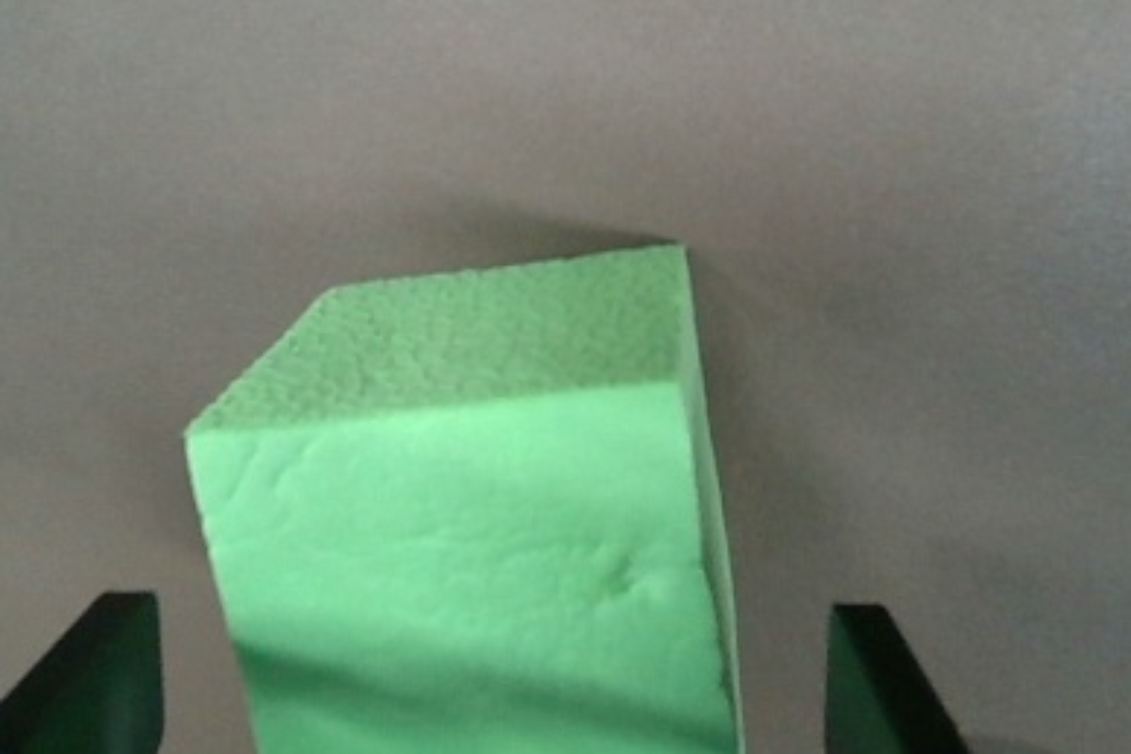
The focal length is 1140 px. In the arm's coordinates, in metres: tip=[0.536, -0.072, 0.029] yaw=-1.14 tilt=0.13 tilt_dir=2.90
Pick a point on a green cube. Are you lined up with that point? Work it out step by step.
Green cube: pixel (474, 565)
Where the gripper would land: (496, 659)
Offset right in the image ~ 0.002 m
Offset up in the image ~ 0.028 m
Image right, in the arm's axes = (cos(yaw), sin(yaw)) = (cos(-1.14), sin(-1.14)) = (0.418, -0.909)
Image up, in the arm's axes = (-sin(yaw), cos(yaw)) = (0.909, 0.418)
Move = offset right * image right + offset up * image up = 0.002 * (0.418, -0.909) + 0.028 * (0.909, 0.418) = (0.026, 0.010) m
Goal = tip + move = (0.536, -0.072) + (0.026, 0.010) = (0.562, -0.062) m
Length of the move = sqrt(0.026**2 + 0.010**2) = 0.028 m
Lined up (within 0.02 m)? 0.028 >= 0.02, so no
